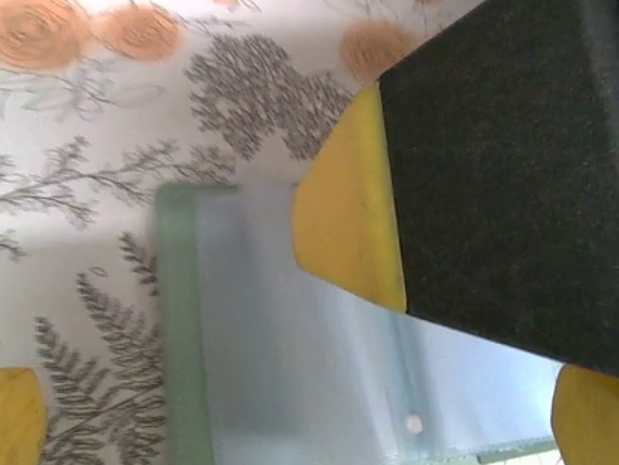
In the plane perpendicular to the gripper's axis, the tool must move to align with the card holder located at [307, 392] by 0.3 cm right and 7.6 cm down.
